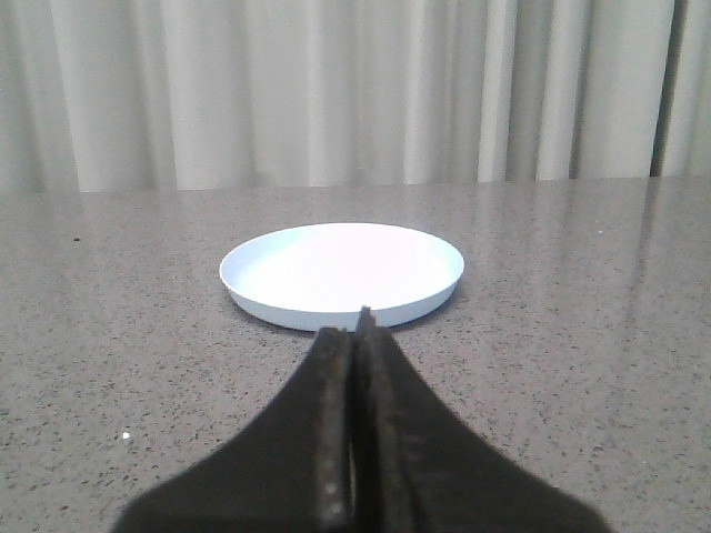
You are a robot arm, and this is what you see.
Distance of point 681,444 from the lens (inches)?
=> 9.7 in
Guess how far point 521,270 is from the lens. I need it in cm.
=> 44.8 cm
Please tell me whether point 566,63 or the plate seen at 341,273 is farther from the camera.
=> point 566,63
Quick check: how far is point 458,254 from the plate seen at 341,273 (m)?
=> 0.095 m
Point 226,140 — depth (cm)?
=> 72.2 cm
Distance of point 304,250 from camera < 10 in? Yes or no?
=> no
